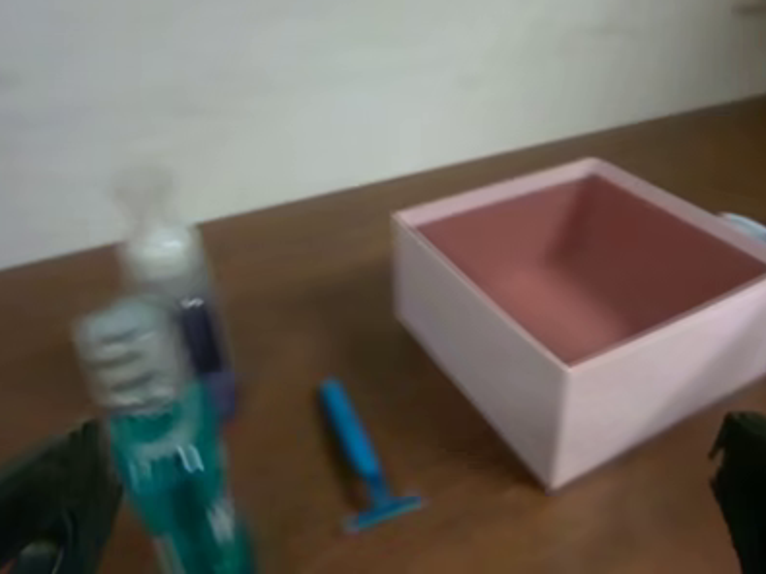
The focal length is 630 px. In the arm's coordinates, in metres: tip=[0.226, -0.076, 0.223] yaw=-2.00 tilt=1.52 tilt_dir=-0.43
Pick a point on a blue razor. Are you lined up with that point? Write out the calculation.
Blue razor: at (388, 505)
Going straight down, the gripper lands: below the picture
Error right in the picture ≈ -0.023 m
Error up in the picture ≈ 0.163 m
Picture right, in the arm's axes = (cos(yaw), sin(yaw)) = (cos(-2.00), sin(-2.00)) = (-0.416, -0.909)
Picture up, in the arm's axes = (-sin(yaw), cos(yaw)) = (0.909, -0.416)
Move = error right * picture right + error up * picture up = -0.023 * (-0.416, -0.909) + 0.163 * (0.909, -0.416) = (0.158, -0.047) m
Target = tip + move = (0.226, -0.076) + (0.158, -0.047) = (0.384, -0.123) m
Length of the move = sqrt(0.158^2 + (-0.047)^2) = 0.165 m
Lined up (within 0.02 m)? 0.165 >= 0.02, so no
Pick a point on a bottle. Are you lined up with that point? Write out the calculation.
Bottle: at (159, 421)
Going straight down, the gripper lands: below the picture
Error right in the picture ≈ -0.098 m
Error up in the picture ≈ 0.098 m
Picture right, in the arm's axes = (cos(yaw), sin(yaw)) = (cos(-2.00), sin(-2.00)) = (-0.416, -0.909)
Picture up, in the arm's axes = (-sin(yaw), cos(yaw)) = (0.909, -0.416)
Move = error right * picture right + error up * picture up = -0.098 * (-0.416, -0.909) + 0.098 * (0.909, -0.416) = (0.130, 0.048) m
Target = tip + move = (0.226, -0.076) + (0.130, 0.048) = (0.356, -0.028) m
Length of the move = sqrt(0.130^2 + 0.048^2) = 0.139 m
Lined up (within 0.02 m)? 0.139 >= 0.02, so no
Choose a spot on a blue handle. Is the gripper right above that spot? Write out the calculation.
Blue handle: at (353, 439)
Going straight down, the gripper lands: below the picture
Error right in the picture ≈ -0.045 m
Error up in the picture ≈ 0.196 m
Picture right, in the arm's axes = (cos(yaw), sin(yaw)) = (cos(-2.00), sin(-2.00)) = (-0.416, -0.909)
Picture up, in the arm's axes = (-sin(yaw), cos(yaw)) = (0.909, -0.416)
Move = error right * picture right + error up * picture up = -0.045 * (-0.416, -0.909) + 0.196 * (0.909, -0.416) = (0.197, -0.041) m
Target = tip + move = (0.226, -0.076) + (0.197, -0.041) = (0.423, -0.117) m
Length of the move = sqrt(0.197^2 + (-0.041)^2) = 0.201 m
Lined up (within 0.02 m)? 0.201 >= 0.02, so no
